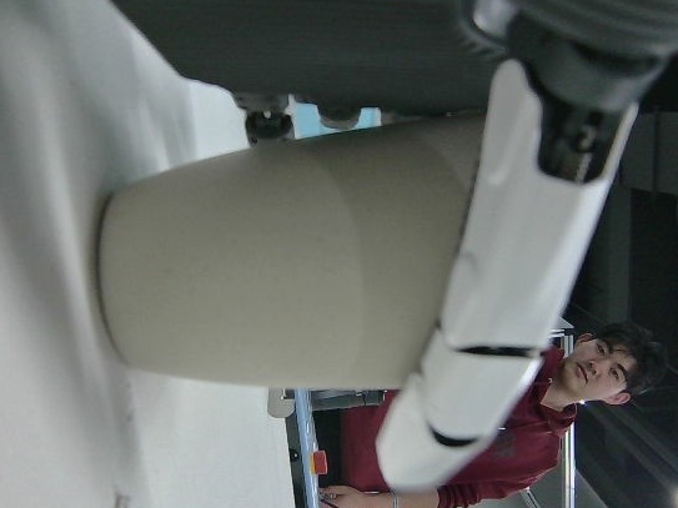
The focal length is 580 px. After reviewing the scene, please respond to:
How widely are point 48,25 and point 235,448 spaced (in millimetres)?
237

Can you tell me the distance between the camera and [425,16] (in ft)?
0.25

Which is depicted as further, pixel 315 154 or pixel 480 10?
pixel 315 154

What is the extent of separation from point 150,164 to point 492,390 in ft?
0.49

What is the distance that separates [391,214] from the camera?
11.3cm

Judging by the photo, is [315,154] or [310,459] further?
[310,459]

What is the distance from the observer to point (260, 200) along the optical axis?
127 mm

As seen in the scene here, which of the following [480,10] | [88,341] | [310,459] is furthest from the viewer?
[310,459]

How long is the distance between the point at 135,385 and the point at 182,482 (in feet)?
0.19

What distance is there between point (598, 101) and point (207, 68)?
64 mm

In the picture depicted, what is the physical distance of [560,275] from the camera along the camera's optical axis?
0.08m

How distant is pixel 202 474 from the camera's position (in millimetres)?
232

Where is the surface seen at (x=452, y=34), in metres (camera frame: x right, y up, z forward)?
(0.016, 0.031, 0.081)

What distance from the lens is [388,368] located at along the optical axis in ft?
0.40

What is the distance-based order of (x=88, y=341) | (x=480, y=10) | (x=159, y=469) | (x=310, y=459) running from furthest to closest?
(x=310, y=459)
(x=159, y=469)
(x=88, y=341)
(x=480, y=10)

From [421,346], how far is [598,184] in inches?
2.04

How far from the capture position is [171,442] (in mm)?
193

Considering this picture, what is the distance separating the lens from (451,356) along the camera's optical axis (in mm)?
95

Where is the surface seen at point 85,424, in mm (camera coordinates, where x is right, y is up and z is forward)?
(-57, -38, 129)

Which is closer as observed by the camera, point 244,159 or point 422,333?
point 422,333

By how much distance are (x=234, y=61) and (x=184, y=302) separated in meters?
0.06

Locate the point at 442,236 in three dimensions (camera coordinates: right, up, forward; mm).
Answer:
(20, 3, 110)

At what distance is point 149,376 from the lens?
0.18 meters
